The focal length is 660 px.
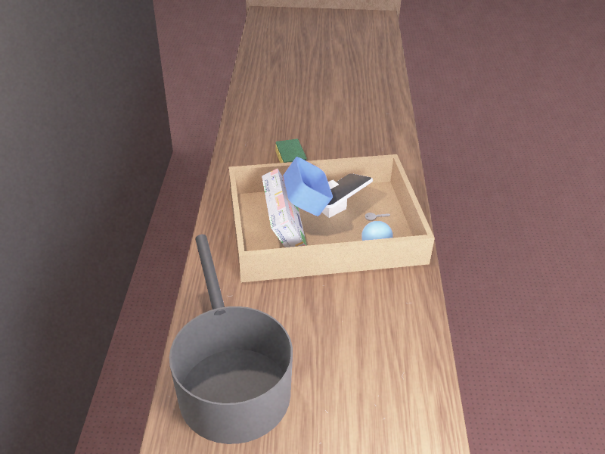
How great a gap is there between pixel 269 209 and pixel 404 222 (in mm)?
321

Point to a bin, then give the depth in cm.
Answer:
[302, 191], 137.5 cm

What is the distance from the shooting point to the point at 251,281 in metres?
1.359

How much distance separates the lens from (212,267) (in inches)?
47.47

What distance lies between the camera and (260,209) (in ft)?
5.019

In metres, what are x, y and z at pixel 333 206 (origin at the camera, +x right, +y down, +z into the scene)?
(0.068, -0.043, 1.437)

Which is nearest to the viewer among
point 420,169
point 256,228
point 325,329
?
point 325,329

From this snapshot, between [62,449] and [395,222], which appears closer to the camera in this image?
[395,222]

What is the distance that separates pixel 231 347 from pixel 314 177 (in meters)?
0.467

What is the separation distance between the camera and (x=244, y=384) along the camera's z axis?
116.5 centimetres

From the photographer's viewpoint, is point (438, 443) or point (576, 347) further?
point (576, 347)

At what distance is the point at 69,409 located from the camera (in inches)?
68.26

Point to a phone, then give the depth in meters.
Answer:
(348,188), 1.493 meters

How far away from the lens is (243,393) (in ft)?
3.773

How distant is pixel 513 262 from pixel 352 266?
119.5cm

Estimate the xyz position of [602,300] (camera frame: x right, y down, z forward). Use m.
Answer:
(1.013, 0.249, 2.241)

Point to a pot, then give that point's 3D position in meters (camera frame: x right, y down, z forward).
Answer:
(231, 367), at (-0.128, 0.252, 1.192)

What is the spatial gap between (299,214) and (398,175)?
0.247m

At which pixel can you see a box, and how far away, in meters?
(283, 211), 1.372 meters

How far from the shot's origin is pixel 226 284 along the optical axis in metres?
1.353

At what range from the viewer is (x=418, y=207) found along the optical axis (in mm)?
1430
